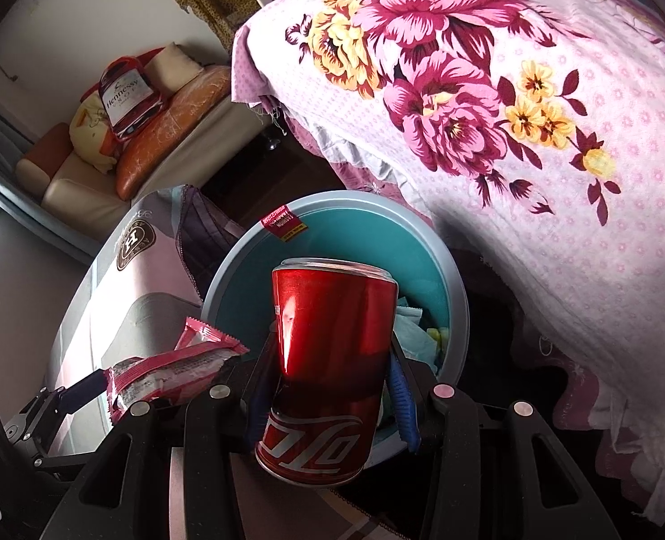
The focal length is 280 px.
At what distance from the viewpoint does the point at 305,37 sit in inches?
8.99

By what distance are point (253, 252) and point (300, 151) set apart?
0.865 metres

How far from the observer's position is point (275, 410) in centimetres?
9.3

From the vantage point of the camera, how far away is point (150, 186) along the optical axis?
31.81 inches

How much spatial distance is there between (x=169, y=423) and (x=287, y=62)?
1.272 feet

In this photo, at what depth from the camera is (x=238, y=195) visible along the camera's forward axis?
104.9 cm

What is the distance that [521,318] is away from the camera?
0.974 feet

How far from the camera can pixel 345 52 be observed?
0.661 feet

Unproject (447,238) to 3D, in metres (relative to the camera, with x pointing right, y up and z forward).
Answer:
(0.134, 0.037, 0.301)

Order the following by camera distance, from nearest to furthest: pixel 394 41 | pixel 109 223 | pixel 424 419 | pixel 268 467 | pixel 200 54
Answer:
1. pixel 424 419
2. pixel 268 467
3. pixel 394 41
4. pixel 109 223
5. pixel 200 54

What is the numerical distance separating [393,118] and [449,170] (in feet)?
0.235

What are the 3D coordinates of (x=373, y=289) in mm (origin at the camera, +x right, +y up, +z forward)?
(15, -7, 98)

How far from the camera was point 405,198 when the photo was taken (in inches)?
14.17

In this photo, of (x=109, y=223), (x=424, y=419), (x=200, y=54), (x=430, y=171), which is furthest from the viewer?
(x=200, y=54)

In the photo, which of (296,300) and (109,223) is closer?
(296,300)

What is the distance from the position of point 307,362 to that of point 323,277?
30 mm

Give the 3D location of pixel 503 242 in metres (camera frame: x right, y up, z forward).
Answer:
(0.148, 0.024, 0.206)

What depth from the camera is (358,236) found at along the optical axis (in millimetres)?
272

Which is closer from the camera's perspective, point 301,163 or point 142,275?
point 142,275

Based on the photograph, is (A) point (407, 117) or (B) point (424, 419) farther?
(A) point (407, 117)

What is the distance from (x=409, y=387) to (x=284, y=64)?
390 millimetres

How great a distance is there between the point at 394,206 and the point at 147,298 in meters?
0.245

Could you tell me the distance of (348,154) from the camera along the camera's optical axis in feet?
1.394
